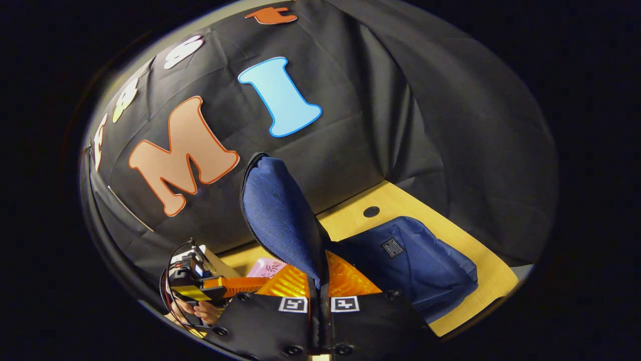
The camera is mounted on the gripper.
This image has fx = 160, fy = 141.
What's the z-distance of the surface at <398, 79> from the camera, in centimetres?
That's 38.1 centimetres.
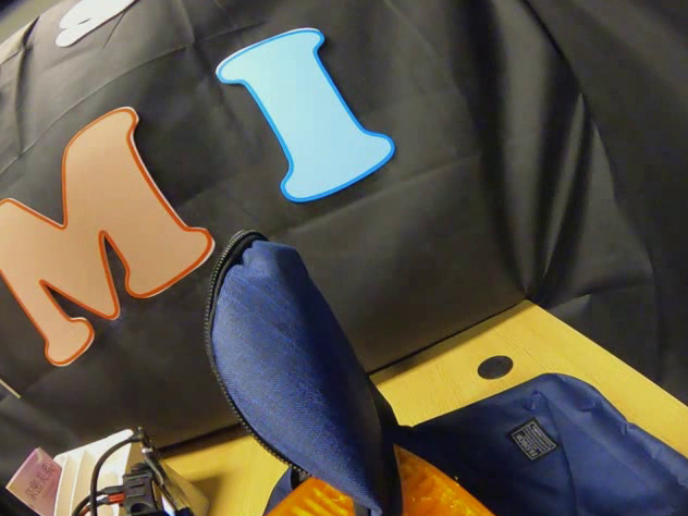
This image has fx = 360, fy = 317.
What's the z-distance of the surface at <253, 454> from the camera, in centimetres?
That's 50.1 centimetres.
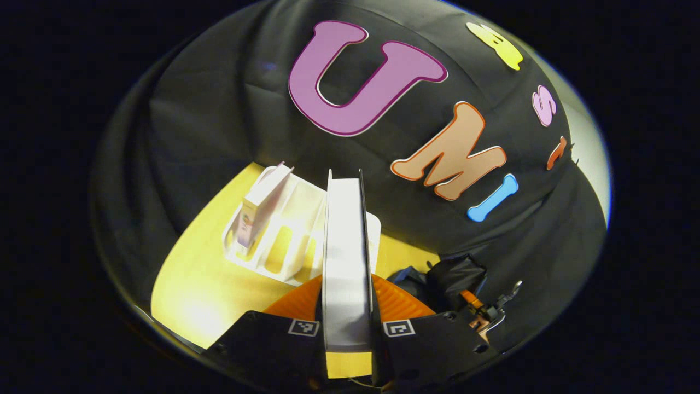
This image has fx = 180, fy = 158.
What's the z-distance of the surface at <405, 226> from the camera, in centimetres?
That's 71.8 centimetres.
